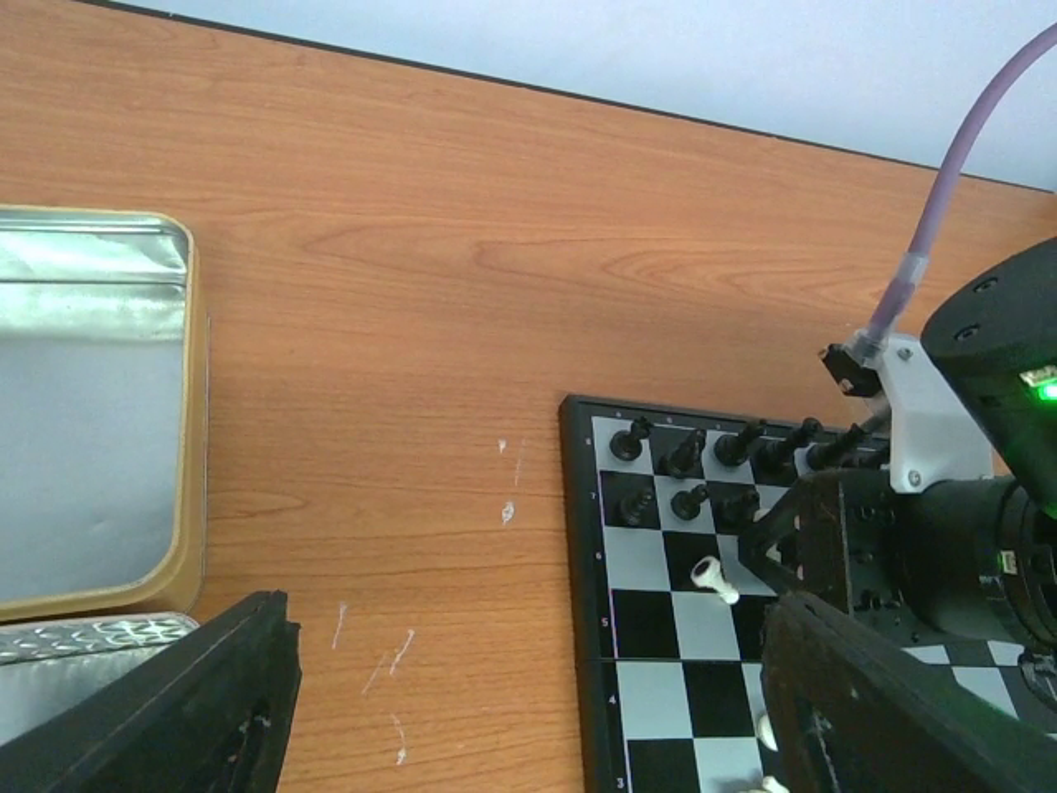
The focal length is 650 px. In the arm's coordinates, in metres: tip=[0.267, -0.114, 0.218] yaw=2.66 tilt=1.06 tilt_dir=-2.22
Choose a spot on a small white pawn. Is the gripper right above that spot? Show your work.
Small white pawn: at (706, 574)
Where the gripper would land: (385, 763)
Error right in the picture ≈ 0.147 m
Error up in the picture ≈ 0.087 m
Picture right, in the arm's axes = (cos(yaw), sin(yaw)) = (cos(2.66), sin(2.66)) = (-0.886, 0.463)
Picture up, in the arm's axes = (-sin(yaw), cos(yaw)) = (-0.463, -0.886)
Move = error right × picture right + error up × picture up = 0.147 × (-0.886, 0.463) + 0.087 × (-0.463, -0.886) = (-0.171, -0.009) m
New position = tip + move = (0.267, -0.114) + (-0.171, -0.009) = (0.096, -0.123) m
Distance to move = √((-0.171)² + (-0.009)²) = 0.171 m
Lined up (within 0.02 m)? 0.171 ≥ 0.02, so no
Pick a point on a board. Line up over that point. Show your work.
Board: at (669, 668)
Where the gripper would land: (385, 763)
Error right in the picture ≈ 0.123 m
Error up in the picture ≈ 0.042 m
Picture right, in the arm's axes = (cos(yaw), sin(yaw)) = (cos(2.66), sin(2.66)) = (-0.886, 0.463)
Picture up, in the arm's axes = (-sin(yaw), cos(yaw)) = (-0.463, -0.886)
Move = error right × picture right + error up × picture up = 0.123 × (-0.886, 0.463) + 0.042 × (-0.463, -0.886) = (-0.128, 0.020) m
New position = tip + move = (0.267, -0.114) + (-0.128, 0.020) = (0.139, -0.094) m
Distance to move = √((-0.128)² + 0.020²) = 0.130 m
Lined up to begin with (within 0.02 m)? 0.130 ≥ 0.02, so no
